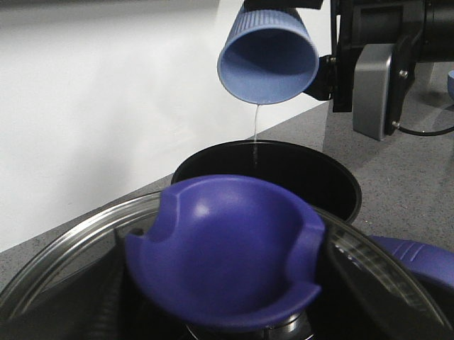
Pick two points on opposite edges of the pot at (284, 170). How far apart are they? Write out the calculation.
Real size ≈ 16.8 cm
Edges: (192, 154), (361, 192)
Size in the image = sqrt((361 - 192)^2 + (192 - 154)^2) = 173 px
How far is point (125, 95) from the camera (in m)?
0.476
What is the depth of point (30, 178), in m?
0.430
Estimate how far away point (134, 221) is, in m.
0.182
